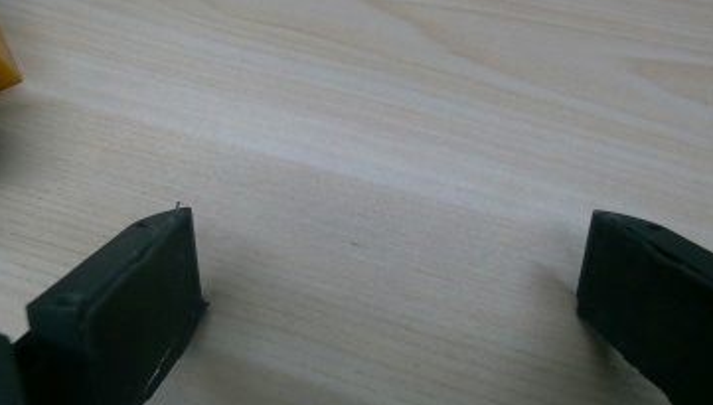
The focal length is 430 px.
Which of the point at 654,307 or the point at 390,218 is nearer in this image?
the point at 654,307

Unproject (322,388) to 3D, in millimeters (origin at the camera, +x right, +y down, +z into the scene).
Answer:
(-7, 39, 91)

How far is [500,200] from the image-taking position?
0.113 meters

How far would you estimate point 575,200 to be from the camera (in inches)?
4.45

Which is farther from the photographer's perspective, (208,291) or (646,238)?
(208,291)

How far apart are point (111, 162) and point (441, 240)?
9.1 cm

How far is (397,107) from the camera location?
0.126 metres

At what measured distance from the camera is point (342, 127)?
0.123 meters

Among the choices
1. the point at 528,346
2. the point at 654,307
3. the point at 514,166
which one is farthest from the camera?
the point at 514,166

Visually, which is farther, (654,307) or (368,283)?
(368,283)

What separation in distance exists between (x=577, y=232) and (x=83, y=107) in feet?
0.466

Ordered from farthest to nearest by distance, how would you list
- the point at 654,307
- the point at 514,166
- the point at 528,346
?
the point at 514,166, the point at 528,346, the point at 654,307

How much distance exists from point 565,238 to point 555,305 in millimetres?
18

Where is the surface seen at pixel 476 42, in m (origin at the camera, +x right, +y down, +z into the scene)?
(0.039, -0.052, 0.139)

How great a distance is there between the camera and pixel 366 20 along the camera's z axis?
5.65 inches

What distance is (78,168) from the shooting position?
115 mm

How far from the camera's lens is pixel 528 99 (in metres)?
0.128

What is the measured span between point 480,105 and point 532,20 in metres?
0.043

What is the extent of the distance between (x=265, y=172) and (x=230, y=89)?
3.2 cm

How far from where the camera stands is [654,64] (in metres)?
0.136

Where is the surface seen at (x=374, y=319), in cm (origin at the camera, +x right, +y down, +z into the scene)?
(0.4, 2.6, 9.8)

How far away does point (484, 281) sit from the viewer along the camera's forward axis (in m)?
0.102
